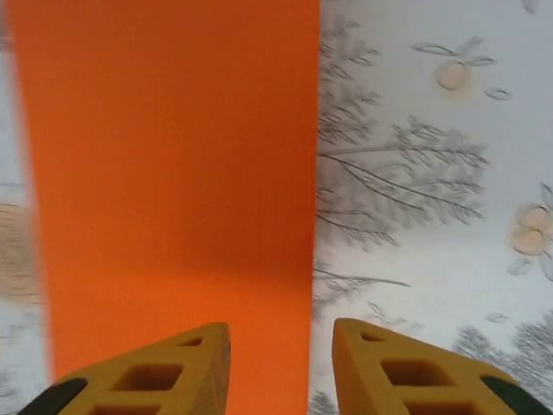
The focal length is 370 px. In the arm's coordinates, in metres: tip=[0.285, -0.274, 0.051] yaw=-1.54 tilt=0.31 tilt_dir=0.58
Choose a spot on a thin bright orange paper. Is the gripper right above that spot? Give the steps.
Thin bright orange paper: at (168, 86)
Going straight down, the gripper lands at: (299, 277)
Gap right in the image: about -0.043 m
Gap up in the image: about 0.068 m
Image right, in the arm's axes = (cos(yaw), sin(yaw)) = (cos(-1.54), sin(-1.54)) = (0.031, -1.000)
Image up, in the arm's axes = (-sin(yaw), cos(yaw)) = (1.000, 0.031)
Move = gap right * image right + gap up * image up = -0.043 * (0.031, -1.000) + 0.068 * (1.000, 0.031) = (0.067, 0.045) m
Target = tip + move = (0.285, -0.274) + (0.067, 0.045) = (0.352, -0.229) m
Length of the move = sqrt(0.067^2 + 0.045^2) = 0.081 m
Lined up (within 0.02 m)? 0.081 >= 0.02, so no
